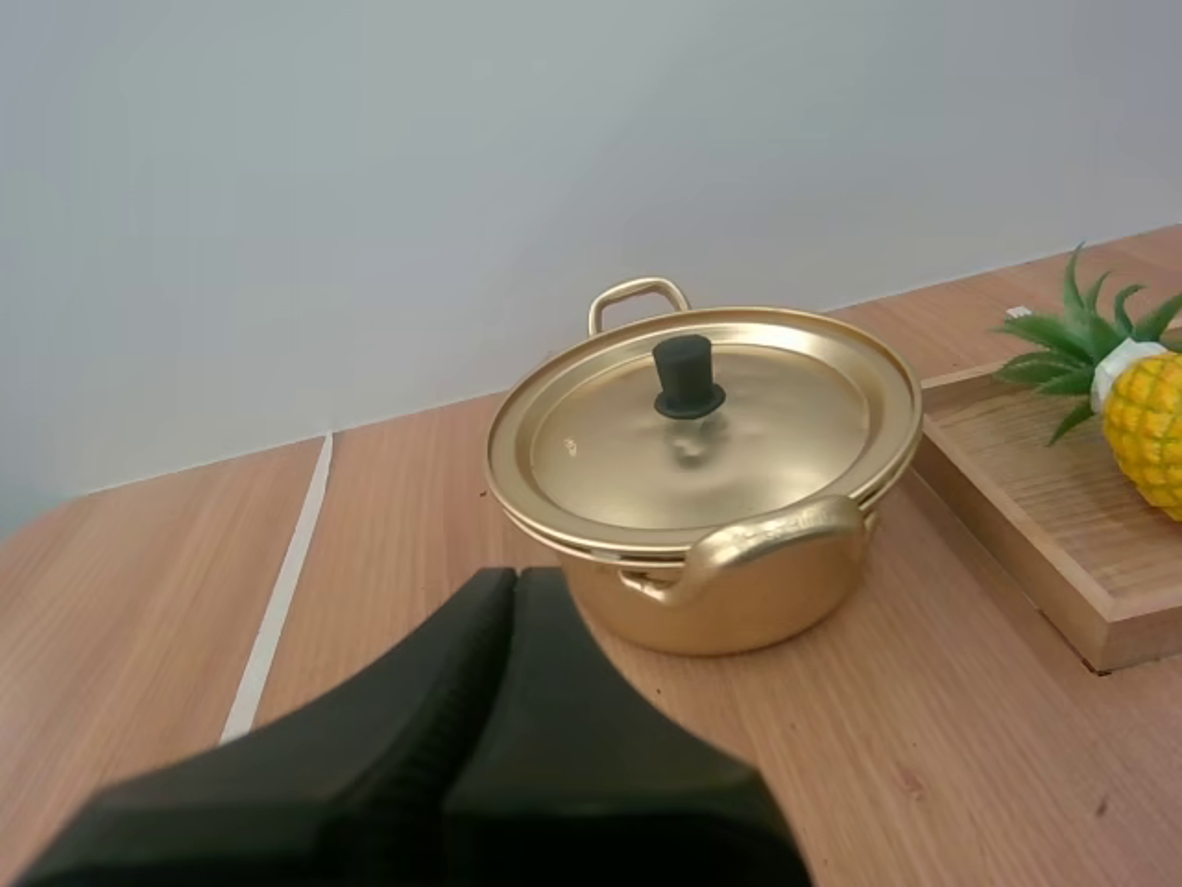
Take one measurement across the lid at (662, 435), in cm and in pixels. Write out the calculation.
Actual span: about 17.0 cm
Edges: (490, 485), (906, 367)
Span in the image = sqrt((906 - 490)^2 + (485 - 367)^2) = 432 px
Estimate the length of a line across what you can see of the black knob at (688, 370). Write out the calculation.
Actual span: about 3.2 cm
Edges: (686, 335), (691, 418)
Span in the image = sqrt((691 - 686)^2 + (418 - 335)^2) = 83 px
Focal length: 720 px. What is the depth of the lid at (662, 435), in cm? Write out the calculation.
Depth = focal length * actual span / span in the image = 720 * 17.0 / 432 = 28.3 cm
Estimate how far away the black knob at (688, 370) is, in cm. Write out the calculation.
Depth = focal length * actual span / span in the image = 720 * 3.2 / 83 = 27.8 cm
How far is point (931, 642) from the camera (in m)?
0.26
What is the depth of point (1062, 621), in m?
0.25
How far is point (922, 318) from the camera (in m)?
0.47
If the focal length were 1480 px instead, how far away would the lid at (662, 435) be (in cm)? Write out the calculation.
Depth = focal length * actual span / span in the image = 1480 * 17.0 / 432 = 58.2 cm
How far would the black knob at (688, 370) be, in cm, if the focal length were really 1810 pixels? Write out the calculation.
Depth = focal length * actual span / span in the image = 1810 * 3.2 / 83 = 69.8 cm
